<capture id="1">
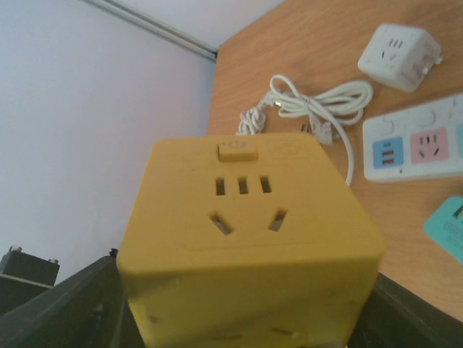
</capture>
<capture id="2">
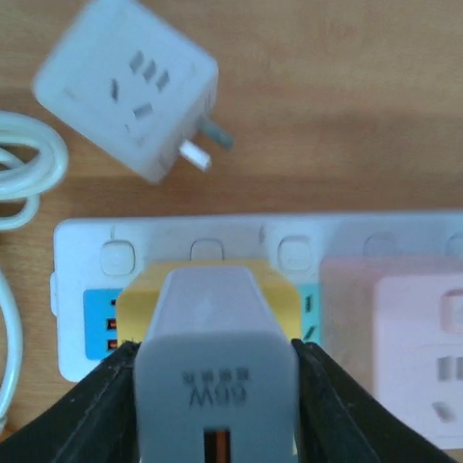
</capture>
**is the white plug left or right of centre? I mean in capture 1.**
Right

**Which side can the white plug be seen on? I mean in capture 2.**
Left

